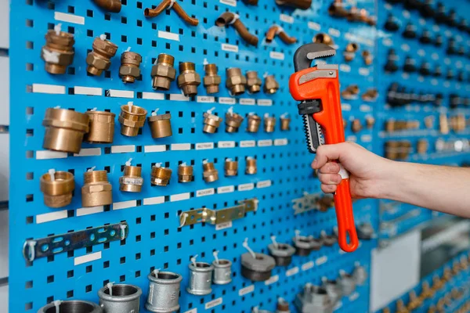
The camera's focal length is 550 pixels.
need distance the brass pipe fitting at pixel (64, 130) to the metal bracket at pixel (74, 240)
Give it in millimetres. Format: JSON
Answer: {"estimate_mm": 196}
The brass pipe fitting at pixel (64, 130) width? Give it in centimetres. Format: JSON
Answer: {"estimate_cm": 7.5}
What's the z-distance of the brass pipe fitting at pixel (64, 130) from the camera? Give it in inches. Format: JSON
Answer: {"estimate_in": 34.0}
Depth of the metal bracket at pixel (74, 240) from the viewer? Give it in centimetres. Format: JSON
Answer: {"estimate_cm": 93.0}
